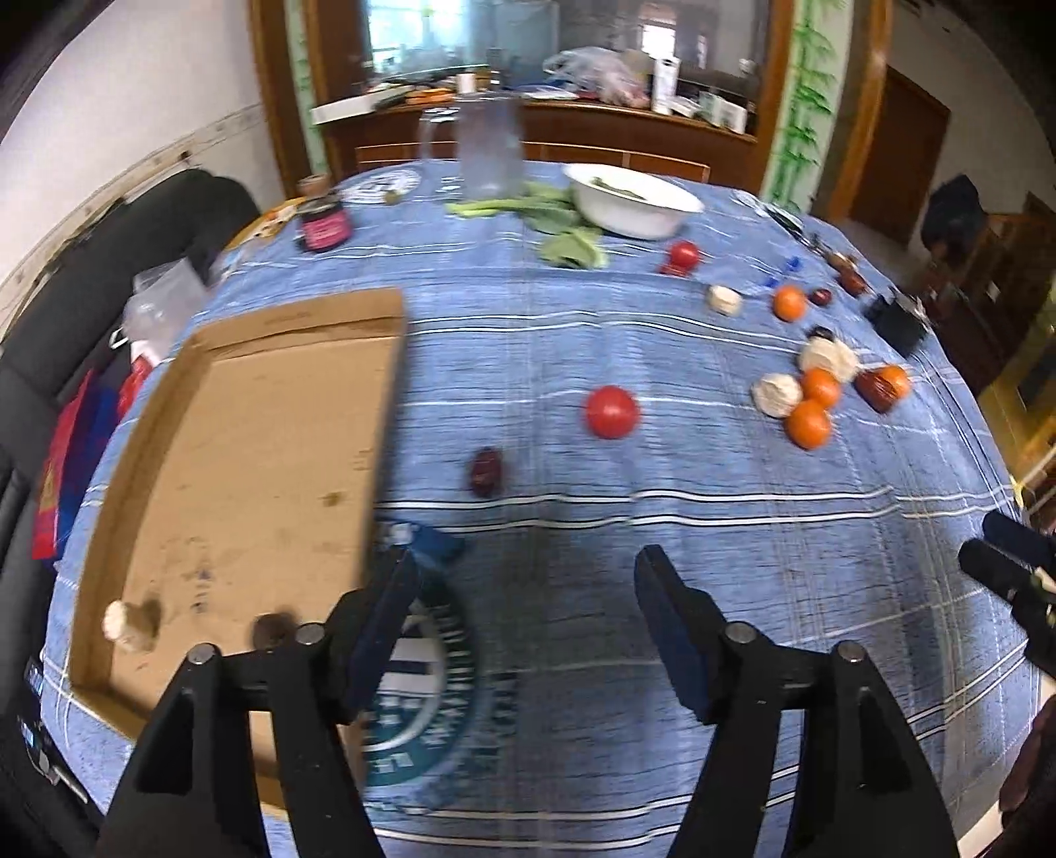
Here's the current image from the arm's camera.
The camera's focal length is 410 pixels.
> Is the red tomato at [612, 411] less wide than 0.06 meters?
yep
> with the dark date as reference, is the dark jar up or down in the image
up
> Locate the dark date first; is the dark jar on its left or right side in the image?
left
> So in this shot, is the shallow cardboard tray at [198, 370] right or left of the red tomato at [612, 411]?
left
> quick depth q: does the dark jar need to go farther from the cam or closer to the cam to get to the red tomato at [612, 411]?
closer
